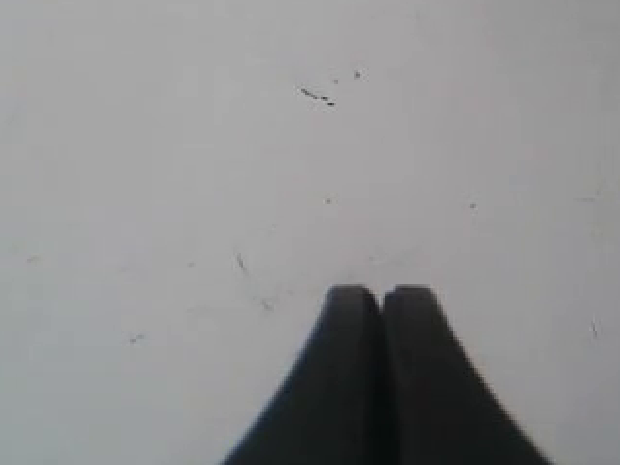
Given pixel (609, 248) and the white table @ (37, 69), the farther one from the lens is the white table @ (37, 69).
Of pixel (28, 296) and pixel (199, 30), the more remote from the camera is pixel (199, 30).
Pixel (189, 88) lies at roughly 32.8 cm from the camera.
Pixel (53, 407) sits 27.3 cm from the camera.
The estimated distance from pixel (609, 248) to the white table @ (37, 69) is 20.5 cm.
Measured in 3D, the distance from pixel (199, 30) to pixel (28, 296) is 11.1 cm.
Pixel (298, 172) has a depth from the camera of 30.3 cm.
